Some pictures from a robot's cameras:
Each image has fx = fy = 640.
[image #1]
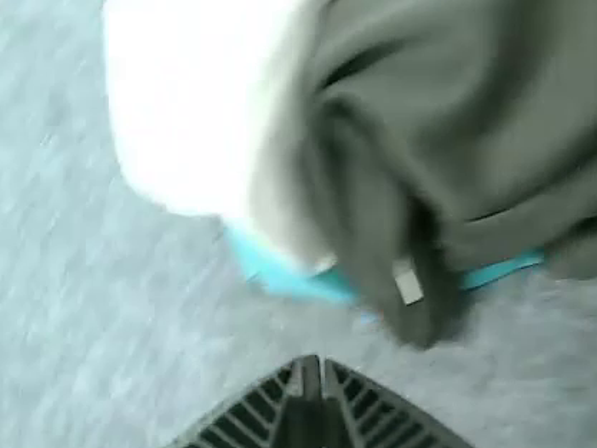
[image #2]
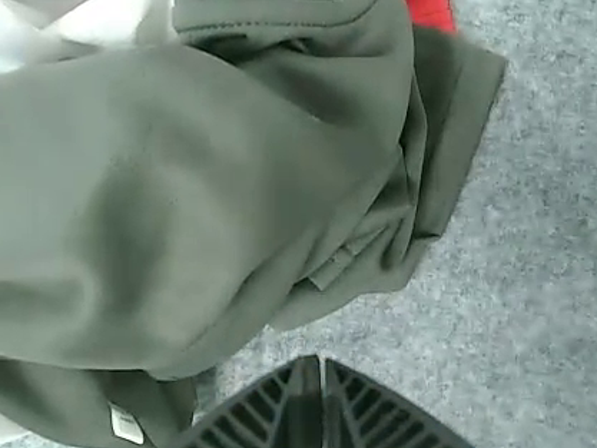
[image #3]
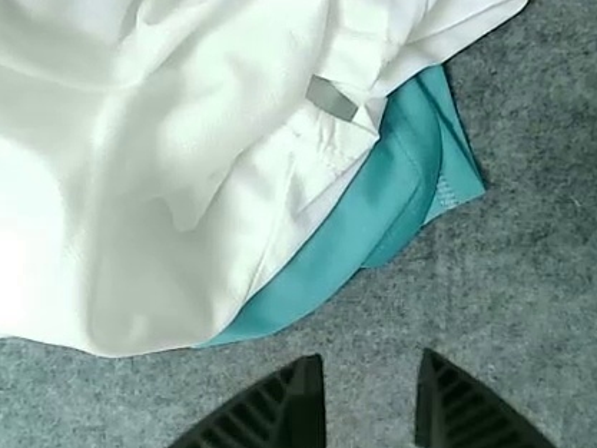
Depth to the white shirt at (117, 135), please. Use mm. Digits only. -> 205
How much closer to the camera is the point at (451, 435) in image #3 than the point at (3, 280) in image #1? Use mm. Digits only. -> 258
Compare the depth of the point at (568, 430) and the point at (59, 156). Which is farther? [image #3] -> point at (568, 430)
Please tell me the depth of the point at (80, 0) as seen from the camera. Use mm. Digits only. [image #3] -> 204
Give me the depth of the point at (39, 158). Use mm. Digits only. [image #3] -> 188
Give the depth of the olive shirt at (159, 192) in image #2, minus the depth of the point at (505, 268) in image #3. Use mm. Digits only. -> -93
